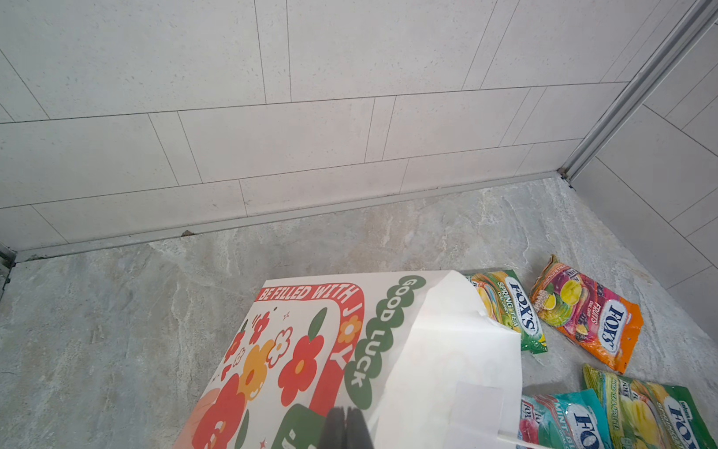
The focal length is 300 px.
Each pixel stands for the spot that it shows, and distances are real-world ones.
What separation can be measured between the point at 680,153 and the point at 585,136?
166 mm

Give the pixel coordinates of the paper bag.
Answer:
(437, 360)

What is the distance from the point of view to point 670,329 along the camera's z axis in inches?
20.99

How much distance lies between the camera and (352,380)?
106 millimetres

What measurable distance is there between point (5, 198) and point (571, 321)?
876 mm

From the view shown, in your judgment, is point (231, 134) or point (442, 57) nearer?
point (231, 134)

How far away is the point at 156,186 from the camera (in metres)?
0.47

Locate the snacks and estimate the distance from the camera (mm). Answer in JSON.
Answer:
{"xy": [593, 314], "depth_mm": 495}

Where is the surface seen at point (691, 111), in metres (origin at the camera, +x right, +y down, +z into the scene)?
(0.608, -0.190, 0.602)

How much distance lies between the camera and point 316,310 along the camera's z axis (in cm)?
15.0

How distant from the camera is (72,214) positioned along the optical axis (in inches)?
17.94

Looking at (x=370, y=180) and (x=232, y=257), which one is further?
(x=370, y=180)

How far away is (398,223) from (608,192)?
52.7 centimetres

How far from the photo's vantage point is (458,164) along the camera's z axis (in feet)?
2.22

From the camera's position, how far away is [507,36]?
0.50 meters

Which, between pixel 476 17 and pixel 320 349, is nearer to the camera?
pixel 320 349

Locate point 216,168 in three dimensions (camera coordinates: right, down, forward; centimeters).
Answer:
(-24.0, -8.5, 49.0)

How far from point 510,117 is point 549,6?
0.17 meters

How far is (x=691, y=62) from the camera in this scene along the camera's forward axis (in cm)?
59.8
